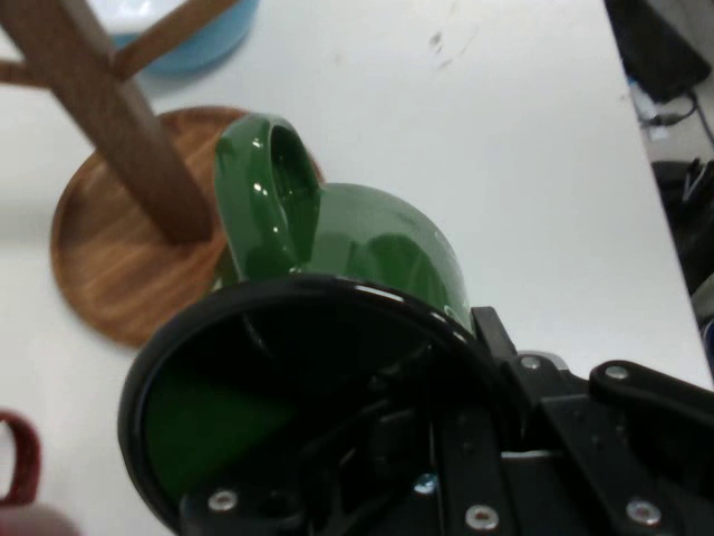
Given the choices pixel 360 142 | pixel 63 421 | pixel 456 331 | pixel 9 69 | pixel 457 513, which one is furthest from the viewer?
pixel 360 142

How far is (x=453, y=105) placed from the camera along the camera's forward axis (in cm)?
40.8

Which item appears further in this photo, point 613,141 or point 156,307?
point 613,141

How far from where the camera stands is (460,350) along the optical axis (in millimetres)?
139

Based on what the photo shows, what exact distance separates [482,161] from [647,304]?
4.67 inches

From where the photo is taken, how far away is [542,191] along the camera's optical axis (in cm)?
38.1

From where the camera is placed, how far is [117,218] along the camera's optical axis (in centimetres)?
35.7

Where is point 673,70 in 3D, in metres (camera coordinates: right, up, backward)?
(0.493, 0.307, -1.066)

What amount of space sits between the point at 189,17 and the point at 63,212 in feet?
0.574

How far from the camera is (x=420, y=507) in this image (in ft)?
0.349

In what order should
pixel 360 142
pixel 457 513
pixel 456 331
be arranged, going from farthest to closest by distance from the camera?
pixel 360 142
pixel 456 331
pixel 457 513

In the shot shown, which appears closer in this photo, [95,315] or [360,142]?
[95,315]

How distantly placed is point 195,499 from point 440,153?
312 mm

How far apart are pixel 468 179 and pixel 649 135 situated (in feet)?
2.556

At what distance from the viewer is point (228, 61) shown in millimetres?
423

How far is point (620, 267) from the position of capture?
1.180ft

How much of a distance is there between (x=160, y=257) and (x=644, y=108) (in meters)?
0.939

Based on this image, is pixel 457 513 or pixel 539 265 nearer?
pixel 457 513

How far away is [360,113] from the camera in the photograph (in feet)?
1.340

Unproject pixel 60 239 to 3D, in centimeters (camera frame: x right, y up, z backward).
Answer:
(-15.3, 1.4, -35.1)

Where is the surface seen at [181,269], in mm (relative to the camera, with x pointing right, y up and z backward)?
(-89, -1, -340)

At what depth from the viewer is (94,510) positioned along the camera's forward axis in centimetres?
31.0

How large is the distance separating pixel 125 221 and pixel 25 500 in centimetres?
14.1
